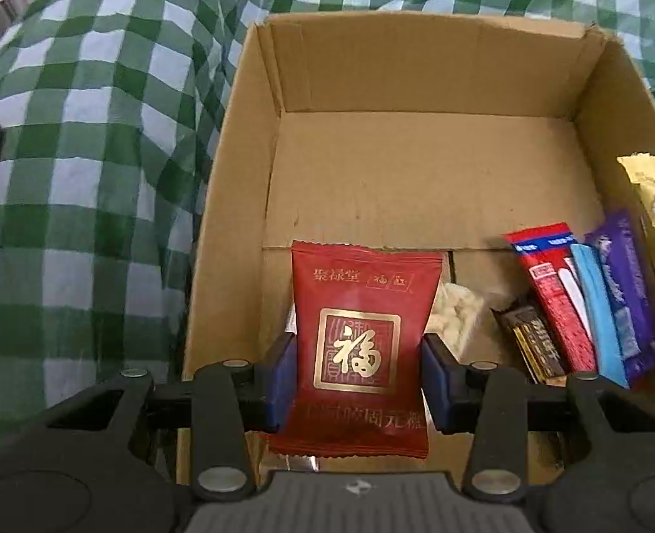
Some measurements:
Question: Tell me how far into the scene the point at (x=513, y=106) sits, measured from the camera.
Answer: 35.3 centimetres

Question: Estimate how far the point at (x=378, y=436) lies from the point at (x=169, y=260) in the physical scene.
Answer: 20.8 centimetres

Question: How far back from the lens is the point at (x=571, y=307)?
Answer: 26.7 centimetres

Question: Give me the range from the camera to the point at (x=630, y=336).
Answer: 24.5 centimetres

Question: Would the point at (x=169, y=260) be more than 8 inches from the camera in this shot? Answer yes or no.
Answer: yes

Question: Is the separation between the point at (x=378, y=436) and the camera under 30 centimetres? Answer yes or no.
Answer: yes

